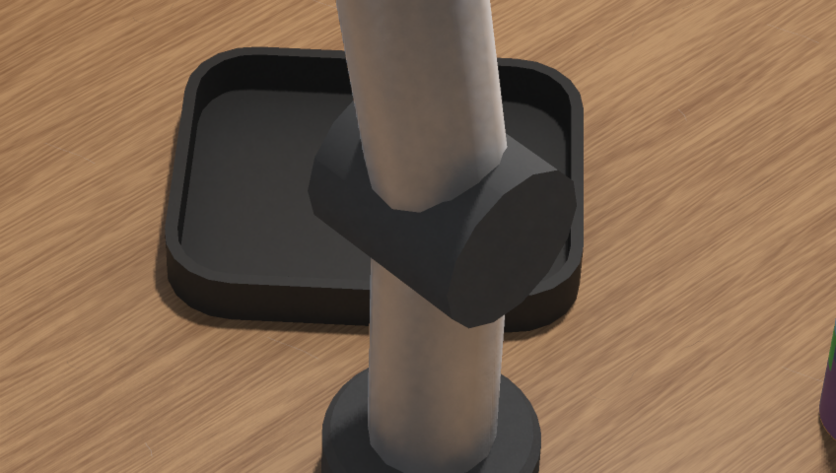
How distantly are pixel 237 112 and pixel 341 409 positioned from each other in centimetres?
24.6

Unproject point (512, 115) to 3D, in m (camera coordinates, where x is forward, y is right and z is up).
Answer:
(1.538, 0.050, 0.065)

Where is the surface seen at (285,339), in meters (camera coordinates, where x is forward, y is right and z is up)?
(1.424, -0.066, -0.051)

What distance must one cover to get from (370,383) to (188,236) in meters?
0.196

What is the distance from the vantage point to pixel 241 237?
1.469m

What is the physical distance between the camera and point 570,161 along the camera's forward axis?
149.2 centimetres

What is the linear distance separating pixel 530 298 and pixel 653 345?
6.7 centimetres

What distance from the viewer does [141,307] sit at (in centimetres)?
143.7

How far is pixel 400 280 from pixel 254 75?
349mm

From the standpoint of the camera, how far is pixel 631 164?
151.8cm

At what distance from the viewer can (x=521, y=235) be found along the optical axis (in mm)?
1209

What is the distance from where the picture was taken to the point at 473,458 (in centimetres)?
131.9

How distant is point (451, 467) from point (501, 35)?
34.9 centimetres

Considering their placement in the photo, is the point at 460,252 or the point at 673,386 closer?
the point at 460,252

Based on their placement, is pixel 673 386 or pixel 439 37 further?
pixel 673 386

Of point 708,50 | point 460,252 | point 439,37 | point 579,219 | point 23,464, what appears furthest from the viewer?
point 708,50

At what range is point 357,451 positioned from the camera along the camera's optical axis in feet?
4.360

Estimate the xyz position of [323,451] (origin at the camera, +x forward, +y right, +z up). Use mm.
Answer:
(1334, -44, -100)

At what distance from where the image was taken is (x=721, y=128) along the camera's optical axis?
153.9 cm

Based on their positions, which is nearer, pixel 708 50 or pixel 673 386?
pixel 673 386

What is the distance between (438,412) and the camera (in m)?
1.286

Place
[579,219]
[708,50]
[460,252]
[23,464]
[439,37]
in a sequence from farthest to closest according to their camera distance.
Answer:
[708,50] → [579,219] → [23,464] → [460,252] → [439,37]

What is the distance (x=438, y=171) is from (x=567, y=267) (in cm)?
26.9
